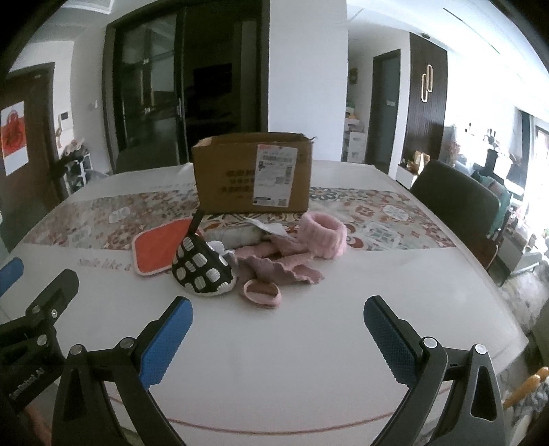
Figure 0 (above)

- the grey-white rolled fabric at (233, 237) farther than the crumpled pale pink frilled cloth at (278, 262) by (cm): 5
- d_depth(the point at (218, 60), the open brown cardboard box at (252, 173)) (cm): 85
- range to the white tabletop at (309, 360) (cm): 20
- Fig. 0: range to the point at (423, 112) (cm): 190
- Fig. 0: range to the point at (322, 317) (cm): 24
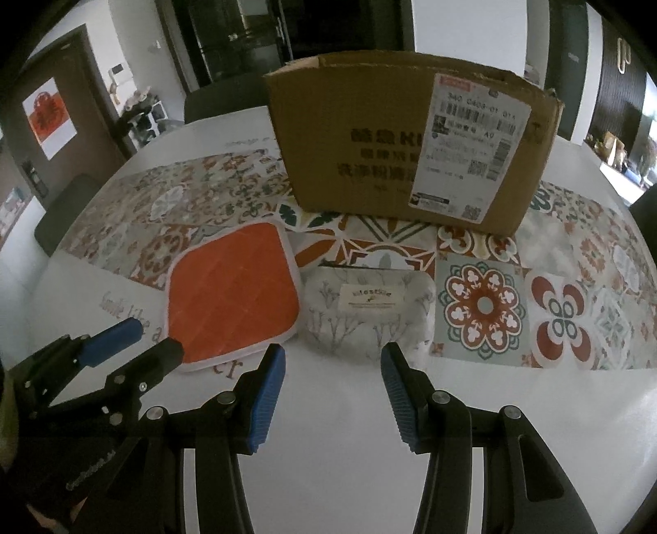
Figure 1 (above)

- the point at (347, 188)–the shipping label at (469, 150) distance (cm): 11
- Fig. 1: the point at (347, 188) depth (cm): 22
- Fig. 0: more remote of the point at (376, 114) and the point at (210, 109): point at (376, 114)
